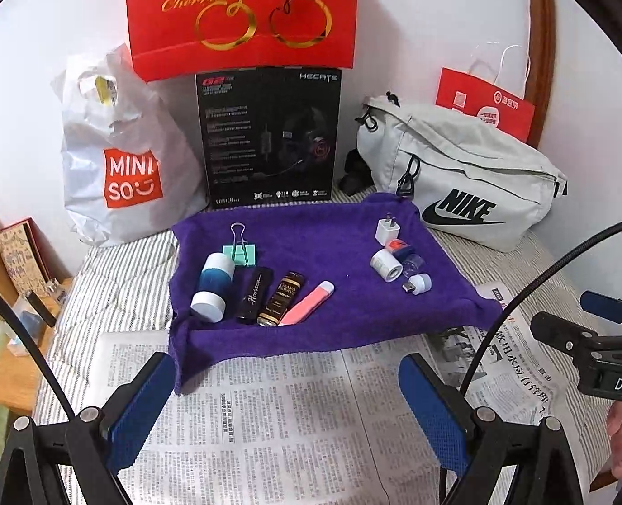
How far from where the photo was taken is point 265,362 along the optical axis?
0.822ft

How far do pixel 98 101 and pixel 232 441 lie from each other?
14.64 inches

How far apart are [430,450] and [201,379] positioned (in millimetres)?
225

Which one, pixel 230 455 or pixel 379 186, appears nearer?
pixel 230 455

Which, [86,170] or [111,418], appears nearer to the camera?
[111,418]

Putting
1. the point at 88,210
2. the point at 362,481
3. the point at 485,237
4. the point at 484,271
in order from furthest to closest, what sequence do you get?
1. the point at 485,237
2. the point at 484,271
3. the point at 88,210
4. the point at 362,481

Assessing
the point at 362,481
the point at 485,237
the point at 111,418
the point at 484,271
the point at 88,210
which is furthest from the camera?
the point at 485,237

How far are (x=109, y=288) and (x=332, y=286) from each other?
30.0cm

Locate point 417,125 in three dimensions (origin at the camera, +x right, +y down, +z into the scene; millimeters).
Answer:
(159, -189, 358)

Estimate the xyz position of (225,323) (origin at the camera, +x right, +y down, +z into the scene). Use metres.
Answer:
(-0.090, 0.074, 0.276)

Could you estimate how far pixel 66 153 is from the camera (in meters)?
0.259

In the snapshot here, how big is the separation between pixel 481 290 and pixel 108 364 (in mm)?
476

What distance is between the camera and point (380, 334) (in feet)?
0.873

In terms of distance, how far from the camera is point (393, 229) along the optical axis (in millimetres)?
381

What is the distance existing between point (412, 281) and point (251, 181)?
29.0 cm

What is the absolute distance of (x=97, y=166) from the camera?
11.25 inches

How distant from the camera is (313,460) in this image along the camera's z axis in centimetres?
17.9

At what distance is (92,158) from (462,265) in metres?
0.560

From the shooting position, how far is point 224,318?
28.1cm

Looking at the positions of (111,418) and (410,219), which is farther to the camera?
(410,219)

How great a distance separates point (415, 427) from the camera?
0.202m

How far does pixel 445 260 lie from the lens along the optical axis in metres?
0.334

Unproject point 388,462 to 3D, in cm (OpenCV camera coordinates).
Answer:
(7.0, 17.2, 17.7)
